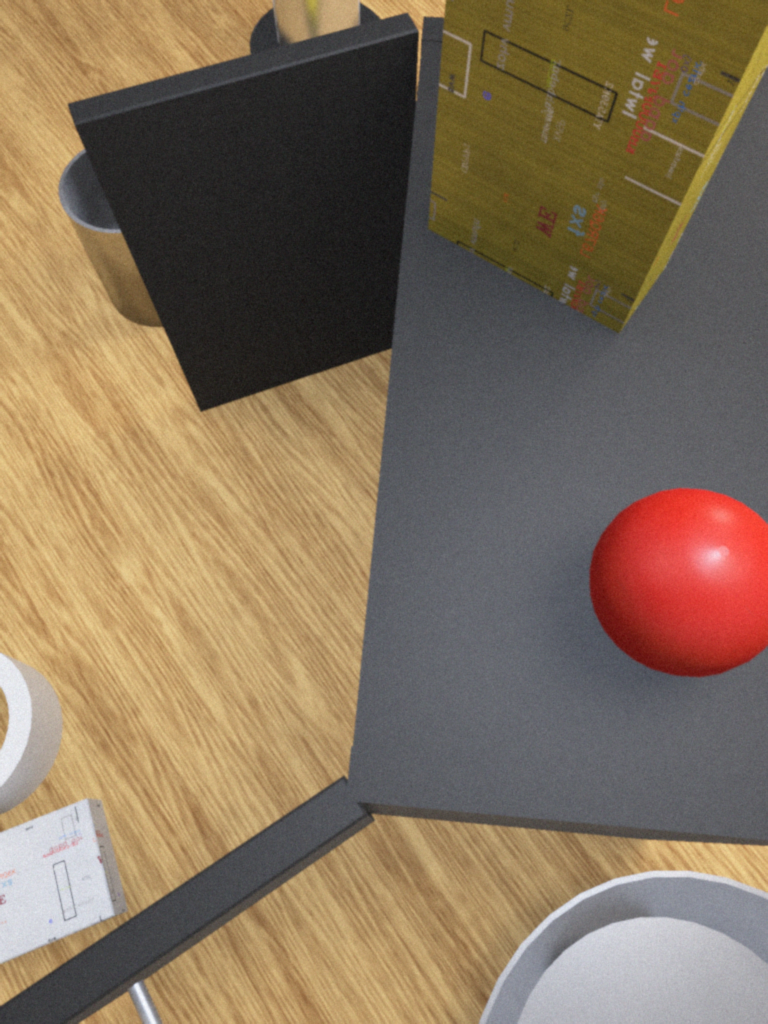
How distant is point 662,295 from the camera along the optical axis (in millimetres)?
310

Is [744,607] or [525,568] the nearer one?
[744,607]

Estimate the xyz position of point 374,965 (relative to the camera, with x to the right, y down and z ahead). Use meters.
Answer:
(-0.006, 0.264, 0.451)

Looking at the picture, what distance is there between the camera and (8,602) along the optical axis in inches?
20.96

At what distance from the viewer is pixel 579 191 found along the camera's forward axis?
0.259m

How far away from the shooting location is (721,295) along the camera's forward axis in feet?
1.018

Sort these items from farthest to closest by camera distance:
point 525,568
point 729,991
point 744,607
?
point 729,991, point 525,568, point 744,607

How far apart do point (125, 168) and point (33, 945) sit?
16.39 inches

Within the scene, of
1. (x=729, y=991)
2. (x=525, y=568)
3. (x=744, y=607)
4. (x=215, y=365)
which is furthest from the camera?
(x=215, y=365)

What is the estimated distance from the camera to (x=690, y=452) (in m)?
0.284

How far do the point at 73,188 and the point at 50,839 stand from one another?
1.416 feet

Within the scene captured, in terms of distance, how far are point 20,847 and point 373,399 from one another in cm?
37.4

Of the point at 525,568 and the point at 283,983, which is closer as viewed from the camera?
the point at 525,568

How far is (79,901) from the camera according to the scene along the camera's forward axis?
1.443 feet

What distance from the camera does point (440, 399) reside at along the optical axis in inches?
11.50

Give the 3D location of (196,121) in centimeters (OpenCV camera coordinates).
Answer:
(-8.8, -18.4, 36.6)

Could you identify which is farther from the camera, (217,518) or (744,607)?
(217,518)

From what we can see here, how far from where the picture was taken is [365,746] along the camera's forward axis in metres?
0.245

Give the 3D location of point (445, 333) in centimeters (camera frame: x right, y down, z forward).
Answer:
(2.4, -7.0, 30.3)

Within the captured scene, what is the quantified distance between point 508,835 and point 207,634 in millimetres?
232

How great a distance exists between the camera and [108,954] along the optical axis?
0.733 ft

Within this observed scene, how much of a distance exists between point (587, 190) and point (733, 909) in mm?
399

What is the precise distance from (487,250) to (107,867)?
399 mm
